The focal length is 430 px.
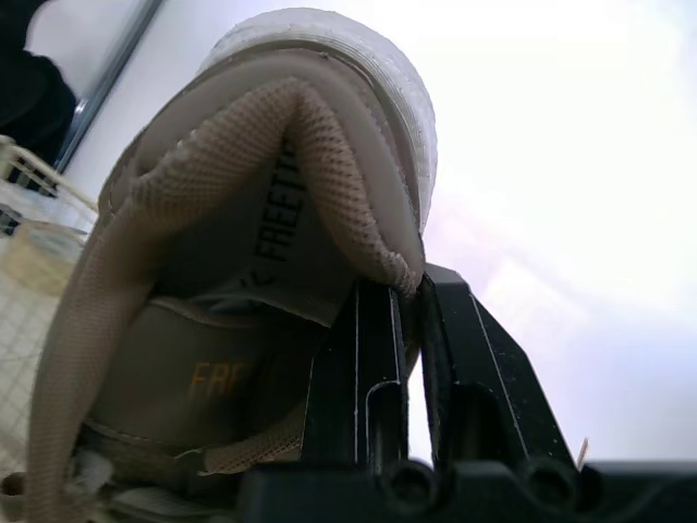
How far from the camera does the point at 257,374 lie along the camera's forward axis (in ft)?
0.357

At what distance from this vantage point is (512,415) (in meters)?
0.060

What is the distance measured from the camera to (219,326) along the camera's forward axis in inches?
4.12

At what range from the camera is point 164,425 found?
0.099 metres

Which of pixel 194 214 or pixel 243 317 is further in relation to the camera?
pixel 243 317

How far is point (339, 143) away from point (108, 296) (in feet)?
0.183

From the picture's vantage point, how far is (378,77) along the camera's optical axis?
0.295ft

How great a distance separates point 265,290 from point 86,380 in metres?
0.042

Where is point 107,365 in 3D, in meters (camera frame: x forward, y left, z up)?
(0.087, 0.051, -0.022)

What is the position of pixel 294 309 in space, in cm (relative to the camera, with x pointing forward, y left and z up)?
(10.5, 1.4, -1.2)

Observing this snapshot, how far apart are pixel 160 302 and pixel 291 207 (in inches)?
1.43

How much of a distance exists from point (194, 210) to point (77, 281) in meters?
0.031

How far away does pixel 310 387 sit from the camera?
0.065 metres

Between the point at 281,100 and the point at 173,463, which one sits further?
the point at 173,463

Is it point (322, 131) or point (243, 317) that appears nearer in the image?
point (322, 131)

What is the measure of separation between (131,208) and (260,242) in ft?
0.111

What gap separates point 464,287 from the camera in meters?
0.079

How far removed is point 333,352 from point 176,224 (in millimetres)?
37

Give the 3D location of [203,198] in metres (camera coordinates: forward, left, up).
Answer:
(0.071, 0.025, 0.010)

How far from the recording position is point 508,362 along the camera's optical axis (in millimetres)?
67

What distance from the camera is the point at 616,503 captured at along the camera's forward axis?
4.7 centimetres
